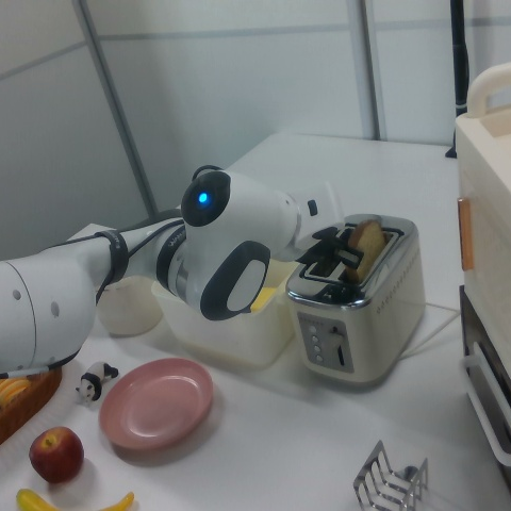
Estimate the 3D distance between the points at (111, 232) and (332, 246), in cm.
30.5
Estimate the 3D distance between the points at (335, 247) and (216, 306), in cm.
22.4
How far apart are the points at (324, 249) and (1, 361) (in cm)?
45.6
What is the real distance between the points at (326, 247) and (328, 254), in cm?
1.8
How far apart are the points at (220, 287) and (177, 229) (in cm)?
10.8
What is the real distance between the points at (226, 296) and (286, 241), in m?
0.113
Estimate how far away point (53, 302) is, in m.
0.599
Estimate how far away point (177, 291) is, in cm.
79.4
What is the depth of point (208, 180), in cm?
74.4
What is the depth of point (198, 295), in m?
0.763
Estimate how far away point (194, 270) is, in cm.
76.3
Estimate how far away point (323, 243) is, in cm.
88.0
